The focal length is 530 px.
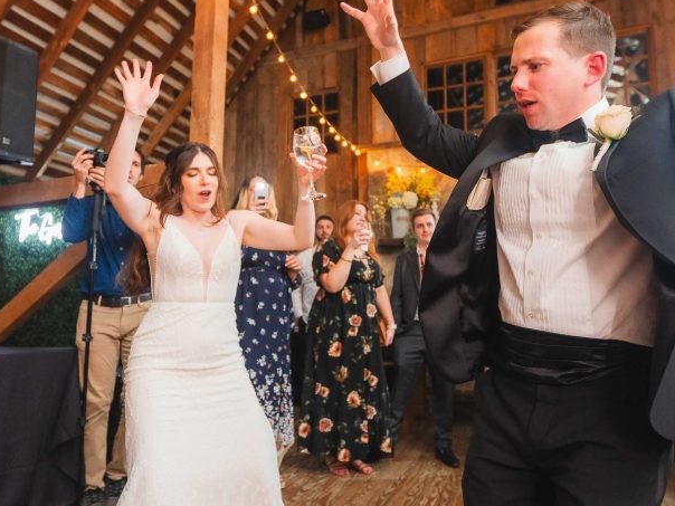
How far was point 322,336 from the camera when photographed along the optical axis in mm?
3487

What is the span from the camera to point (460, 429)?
462 cm

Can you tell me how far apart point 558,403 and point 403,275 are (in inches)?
117

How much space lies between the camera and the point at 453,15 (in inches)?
279

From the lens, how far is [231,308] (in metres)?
1.99

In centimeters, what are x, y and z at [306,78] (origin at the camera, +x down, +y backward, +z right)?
(-263, -806, -47)

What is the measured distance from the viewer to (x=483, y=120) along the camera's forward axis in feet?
22.3

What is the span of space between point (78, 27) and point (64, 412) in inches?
208

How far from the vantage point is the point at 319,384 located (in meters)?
3.44

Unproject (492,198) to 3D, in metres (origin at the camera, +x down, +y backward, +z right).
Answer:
(-0.13, -1.28, 0.37)

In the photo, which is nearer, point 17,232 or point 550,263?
point 550,263

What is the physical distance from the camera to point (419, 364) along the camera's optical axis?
12.8 feet

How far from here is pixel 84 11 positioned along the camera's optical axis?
18.9 ft

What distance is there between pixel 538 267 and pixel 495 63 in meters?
6.37

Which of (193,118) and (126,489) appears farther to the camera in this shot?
(193,118)

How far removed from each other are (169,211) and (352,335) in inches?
69.6

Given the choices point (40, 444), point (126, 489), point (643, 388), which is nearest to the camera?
point (643, 388)

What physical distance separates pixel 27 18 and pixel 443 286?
248 inches

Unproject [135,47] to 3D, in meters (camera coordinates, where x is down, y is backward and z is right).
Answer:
(-2.68, -6.91, -2.63)

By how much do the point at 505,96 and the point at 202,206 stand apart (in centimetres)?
557

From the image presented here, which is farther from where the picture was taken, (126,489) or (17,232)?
(17,232)

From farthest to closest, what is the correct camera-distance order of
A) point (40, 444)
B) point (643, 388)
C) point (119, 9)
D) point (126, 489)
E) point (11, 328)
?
point (119, 9)
point (11, 328)
point (40, 444)
point (126, 489)
point (643, 388)

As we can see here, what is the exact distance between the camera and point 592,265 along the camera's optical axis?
109 centimetres
